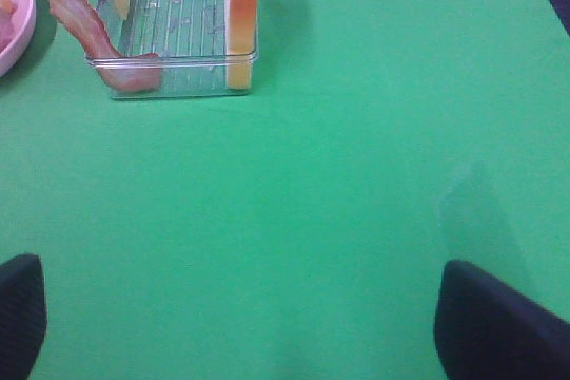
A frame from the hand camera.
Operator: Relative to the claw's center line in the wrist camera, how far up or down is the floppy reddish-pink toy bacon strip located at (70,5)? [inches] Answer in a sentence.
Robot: The tool-frame vertical offset from the gripper line to the floppy reddish-pink toy bacon strip located at (70,5) comes out to 1.6 inches up.
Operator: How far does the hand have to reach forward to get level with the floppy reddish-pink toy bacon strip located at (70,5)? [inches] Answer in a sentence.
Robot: The approach depth from the fingertips to the floppy reddish-pink toy bacon strip located at (70,5) is about 11.4 inches.
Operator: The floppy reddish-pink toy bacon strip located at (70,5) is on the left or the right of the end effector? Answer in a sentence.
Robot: In the photo, the floppy reddish-pink toy bacon strip located at (70,5) is found to the left of the gripper.
